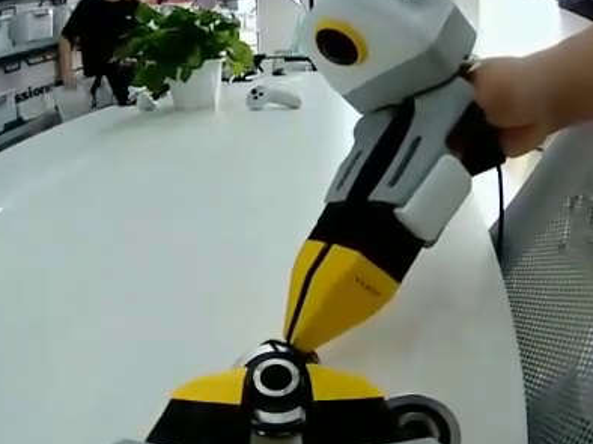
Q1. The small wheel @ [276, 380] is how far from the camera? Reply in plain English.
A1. Somewhere near 12.7 cm.

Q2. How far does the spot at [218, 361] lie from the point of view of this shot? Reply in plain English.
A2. Depth: 15.0 cm.

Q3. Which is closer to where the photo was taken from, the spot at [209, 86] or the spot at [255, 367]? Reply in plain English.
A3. The spot at [255, 367] is nearer.

